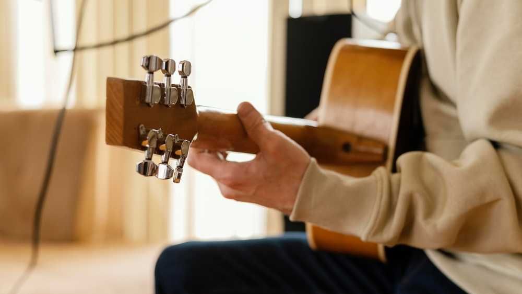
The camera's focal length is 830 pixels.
[request] Next: overall length of the ribbed cuff. Use centimetres.
[reply] 9.2 centimeters
[request] Which is the closer of the two, the dark blue jeans or the tuning peg at (149, 79)?
[reply] The tuning peg
[request] What's the depth of the acoustic guitar in this frame, in centimetres?
[reply] 115.0 centimeters
[request] So how long's the tuning peg at (149, 79), in centimetres?
[reply] 4.9 centimeters
